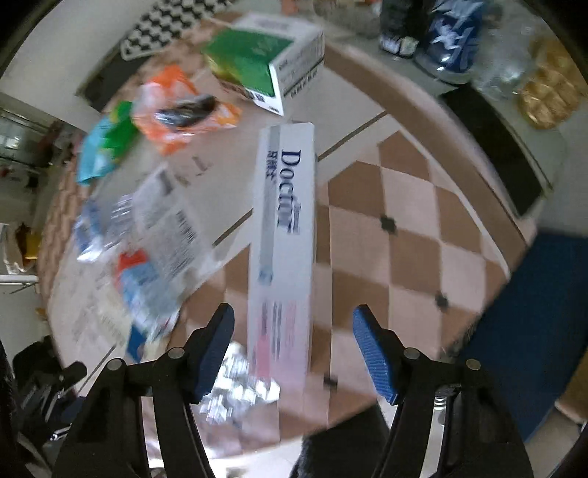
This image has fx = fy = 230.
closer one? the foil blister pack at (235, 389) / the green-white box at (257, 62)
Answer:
Out of the foil blister pack at (235, 389) and the green-white box at (257, 62), closest to the camera is the green-white box.
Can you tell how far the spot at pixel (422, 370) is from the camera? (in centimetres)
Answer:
The spot at pixel (422, 370) appears at a camera distance of 6.3 cm.
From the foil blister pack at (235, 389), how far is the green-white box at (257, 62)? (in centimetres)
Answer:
The foil blister pack at (235, 389) and the green-white box at (257, 62) are 28.6 cm apart.
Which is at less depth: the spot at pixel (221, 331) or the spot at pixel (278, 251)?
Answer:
Looking at the spot at pixel (221, 331) and the spot at pixel (278, 251), the camera sits closer to the spot at pixel (221, 331).
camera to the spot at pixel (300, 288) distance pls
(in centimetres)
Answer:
Judging by eye, the spot at pixel (300, 288) is 17.2 cm from the camera.
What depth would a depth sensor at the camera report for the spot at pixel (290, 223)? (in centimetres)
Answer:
The distance between the lens and the spot at pixel (290, 223) is 17.7 cm.
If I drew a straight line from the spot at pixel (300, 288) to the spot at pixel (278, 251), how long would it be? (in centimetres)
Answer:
The spot at pixel (278, 251) lies at a distance from the spot at pixel (300, 288) of about 3.3 cm.
